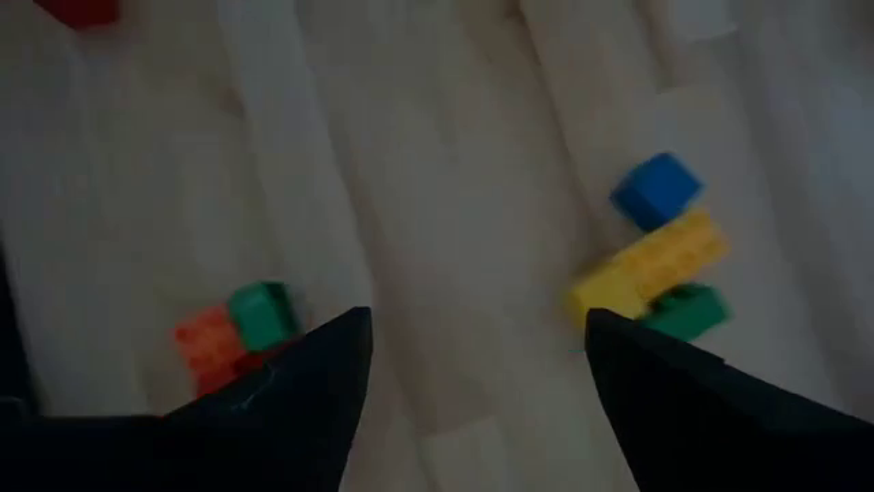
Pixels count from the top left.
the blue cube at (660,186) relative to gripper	right: 109 mm / up: 2 mm / forward: 144 mm
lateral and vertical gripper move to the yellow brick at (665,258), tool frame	right: 115 mm / down: 37 mm
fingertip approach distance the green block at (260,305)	104 mm
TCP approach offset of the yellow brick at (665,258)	134 mm
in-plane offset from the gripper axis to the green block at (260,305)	left: 103 mm / down: 50 mm
